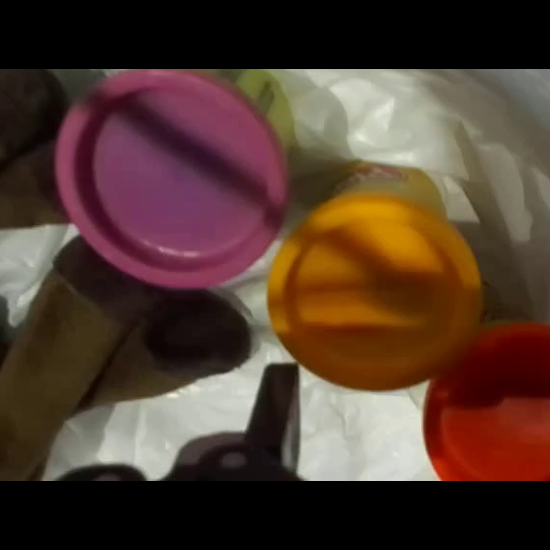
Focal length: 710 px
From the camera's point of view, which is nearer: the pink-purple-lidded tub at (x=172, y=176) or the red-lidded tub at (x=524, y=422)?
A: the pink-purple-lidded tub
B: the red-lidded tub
A

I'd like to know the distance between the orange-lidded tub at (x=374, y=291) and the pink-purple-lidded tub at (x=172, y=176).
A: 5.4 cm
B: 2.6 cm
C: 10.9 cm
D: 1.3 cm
A

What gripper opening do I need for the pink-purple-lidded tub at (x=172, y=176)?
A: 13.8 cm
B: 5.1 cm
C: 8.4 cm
B

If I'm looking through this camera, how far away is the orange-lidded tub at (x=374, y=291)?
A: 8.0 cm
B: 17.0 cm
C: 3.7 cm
B

